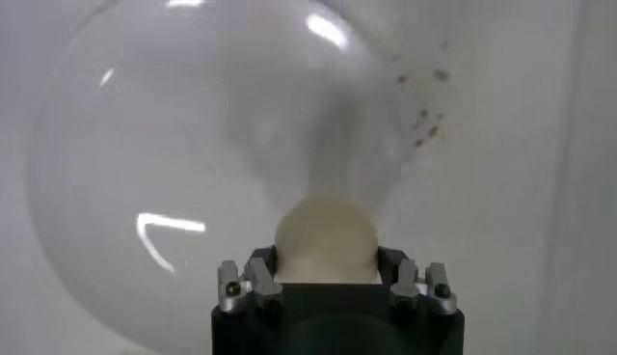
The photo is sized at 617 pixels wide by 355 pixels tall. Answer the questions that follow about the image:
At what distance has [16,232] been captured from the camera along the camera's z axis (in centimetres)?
26.7

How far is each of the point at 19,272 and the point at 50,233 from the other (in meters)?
0.047

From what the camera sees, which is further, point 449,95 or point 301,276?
point 449,95

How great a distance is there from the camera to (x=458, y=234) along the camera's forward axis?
1.087 feet

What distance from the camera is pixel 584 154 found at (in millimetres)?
335

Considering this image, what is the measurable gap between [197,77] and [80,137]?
4.18 inches

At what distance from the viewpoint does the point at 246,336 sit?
13.0cm

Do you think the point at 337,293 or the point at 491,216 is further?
the point at 491,216

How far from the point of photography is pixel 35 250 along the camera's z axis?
0.885 feet

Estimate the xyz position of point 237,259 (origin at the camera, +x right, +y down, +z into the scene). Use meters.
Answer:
(-0.068, 0.071, 0.292)

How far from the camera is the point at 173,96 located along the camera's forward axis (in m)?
0.274

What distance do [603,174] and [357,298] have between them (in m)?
0.339

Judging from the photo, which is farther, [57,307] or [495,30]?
[495,30]

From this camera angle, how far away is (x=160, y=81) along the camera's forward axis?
270mm

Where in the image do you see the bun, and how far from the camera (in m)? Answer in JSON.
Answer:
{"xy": [325, 238], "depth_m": 0.221}

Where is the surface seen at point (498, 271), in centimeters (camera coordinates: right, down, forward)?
(20.2, 9.7, 34.3)

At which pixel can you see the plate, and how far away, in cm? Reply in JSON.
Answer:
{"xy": [145, 154], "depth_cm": 27.5}

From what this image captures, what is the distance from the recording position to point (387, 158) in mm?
302

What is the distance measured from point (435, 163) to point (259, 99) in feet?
0.599
